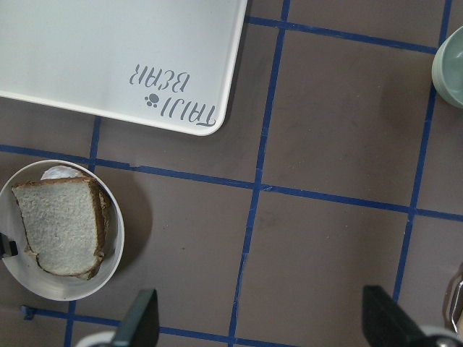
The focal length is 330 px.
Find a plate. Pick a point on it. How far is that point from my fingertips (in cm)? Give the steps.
Where the fingertips would meet: at (258, 296), depth ≈ 16.0 cm
Plate: at (60, 288), depth ≈ 48.7 cm
Ahead = object depth − fingertip depth = 48.7 − 16.0 = 32.7 cm
Right of the fingertips ≈ -26.7 cm
Down from the fingertips ≈ 11.2 cm
Straight-line distance = √(ahead² + right² + down²) = √(32.7² + (-26.7)² + 11.2²) = 43.7 cm
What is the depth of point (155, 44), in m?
0.479
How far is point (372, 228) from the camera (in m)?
0.502
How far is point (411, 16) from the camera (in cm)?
48.3
